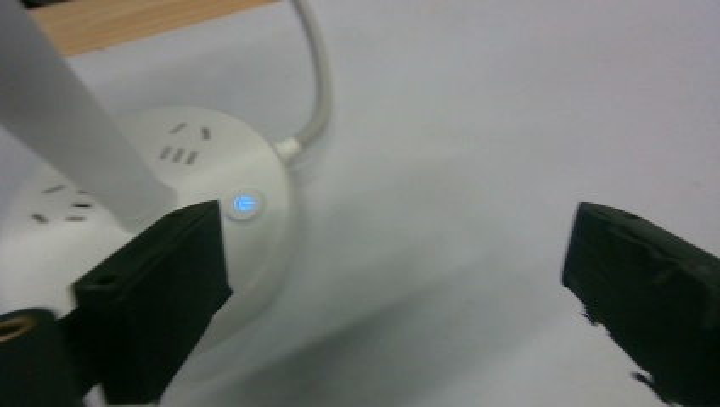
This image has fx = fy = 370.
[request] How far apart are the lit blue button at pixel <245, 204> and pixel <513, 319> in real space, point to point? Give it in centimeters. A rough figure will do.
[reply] Roughly 13 cm in a straight line.
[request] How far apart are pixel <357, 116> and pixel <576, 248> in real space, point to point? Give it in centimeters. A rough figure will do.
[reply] Roughly 15 cm in a straight line.
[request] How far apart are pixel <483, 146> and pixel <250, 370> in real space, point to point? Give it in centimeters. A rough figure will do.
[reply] Roughly 16 cm in a straight line.
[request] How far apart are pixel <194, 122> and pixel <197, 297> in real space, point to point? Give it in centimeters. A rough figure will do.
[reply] Roughly 12 cm in a straight line.
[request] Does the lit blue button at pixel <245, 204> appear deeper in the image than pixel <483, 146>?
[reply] no
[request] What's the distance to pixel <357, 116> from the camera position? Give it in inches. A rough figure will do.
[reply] Pixel <357, 116> sits about 9 in away.
